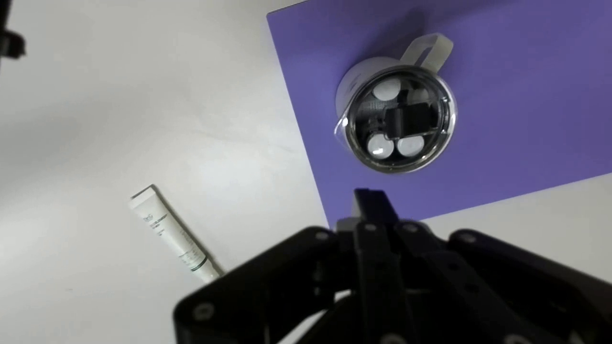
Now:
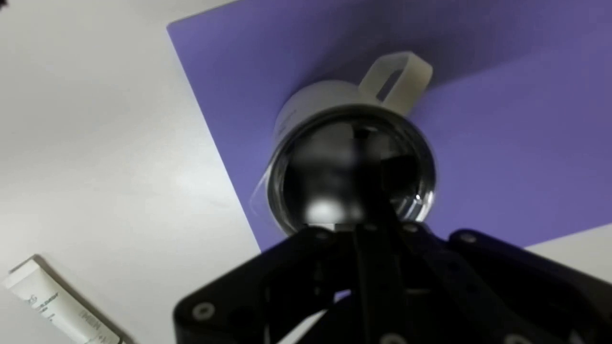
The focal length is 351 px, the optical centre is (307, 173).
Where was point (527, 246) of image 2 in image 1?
[526, 194]
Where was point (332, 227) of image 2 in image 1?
[382, 150]
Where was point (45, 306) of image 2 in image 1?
[158, 223]
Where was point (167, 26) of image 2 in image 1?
[267, 15]
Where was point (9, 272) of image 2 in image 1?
[132, 197]
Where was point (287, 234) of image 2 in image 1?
[353, 153]
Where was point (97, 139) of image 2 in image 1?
[207, 97]
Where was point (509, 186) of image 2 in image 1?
[512, 143]
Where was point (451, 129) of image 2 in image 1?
[467, 96]
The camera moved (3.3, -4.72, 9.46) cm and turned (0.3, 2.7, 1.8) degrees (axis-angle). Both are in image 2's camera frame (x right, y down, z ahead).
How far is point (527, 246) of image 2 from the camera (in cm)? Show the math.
Same point in image 1: (526, 194)
Lens distortion: small
Corrected for the turn = (526, 194) rotated by (-0.3, -2.7, -1.8) degrees = (504, 189)
Parallax in y = 189 - 246 = -57 px
Pixels from centre = 189 - 173 = 16 px
Depth = (focal length * move down - pixels from centre * move ahead) / parallax = (351 * (-4.72) - 16 * 9.46) / (-57) = (-1656.72 - 151.36) / (-57) = -1808.08 / (-57) = 31.7 cm
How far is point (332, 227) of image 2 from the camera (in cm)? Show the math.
Same point in image 1: (382, 150)
Lens distortion: small
Corrected for the turn = (382, 150) rotated by (-0.3, -2.7, -1.8) degrees = (364, 150)
Parallax in y = 150 - 227 = -77 px
Pixels from centre = 150 - 173 = -23 px
Depth = (focal length * move down - pixels from centre * move ahead) / parallax = (351 * (-4.72) - (-23) * 9.46) / (-77) = (-1656.72 - (-217.58)) / (-77) = -1439.14 / (-77) = 18.7 cm
